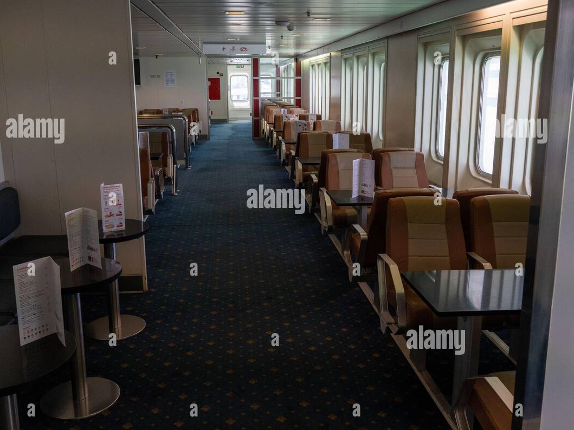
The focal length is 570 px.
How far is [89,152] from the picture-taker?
16.1 feet

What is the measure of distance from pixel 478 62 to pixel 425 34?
45.5 inches

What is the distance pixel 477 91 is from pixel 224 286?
12.3 ft

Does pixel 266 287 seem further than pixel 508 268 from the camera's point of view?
Yes

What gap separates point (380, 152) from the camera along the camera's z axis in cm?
691

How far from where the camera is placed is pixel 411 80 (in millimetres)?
8354

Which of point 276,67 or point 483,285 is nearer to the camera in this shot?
point 483,285

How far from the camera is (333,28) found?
985 cm

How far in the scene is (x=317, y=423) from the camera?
10.3 feet

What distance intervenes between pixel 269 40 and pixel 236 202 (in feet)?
16.9

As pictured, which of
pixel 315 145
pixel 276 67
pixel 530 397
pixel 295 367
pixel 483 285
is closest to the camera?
pixel 530 397

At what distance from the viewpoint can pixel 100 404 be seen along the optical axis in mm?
3311

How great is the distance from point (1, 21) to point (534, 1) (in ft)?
14.7

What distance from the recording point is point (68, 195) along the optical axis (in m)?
4.99

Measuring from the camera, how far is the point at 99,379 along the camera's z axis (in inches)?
141

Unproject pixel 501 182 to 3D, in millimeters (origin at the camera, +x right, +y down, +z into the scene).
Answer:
(2163, -330, 5777)

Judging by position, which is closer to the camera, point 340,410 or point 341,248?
point 340,410

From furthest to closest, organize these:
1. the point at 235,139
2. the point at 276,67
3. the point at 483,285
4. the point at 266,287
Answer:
1. the point at 276,67
2. the point at 235,139
3. the point at 266,287
4. the point at 483,285

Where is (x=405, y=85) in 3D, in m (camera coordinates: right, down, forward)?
(1.78, -1.95, 8.60)

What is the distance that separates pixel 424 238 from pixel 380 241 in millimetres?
555

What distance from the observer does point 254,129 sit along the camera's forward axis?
18691mm

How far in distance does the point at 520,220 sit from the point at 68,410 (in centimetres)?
311

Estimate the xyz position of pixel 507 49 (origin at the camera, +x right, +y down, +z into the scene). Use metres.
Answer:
(2.11, -1.58, 5.48)
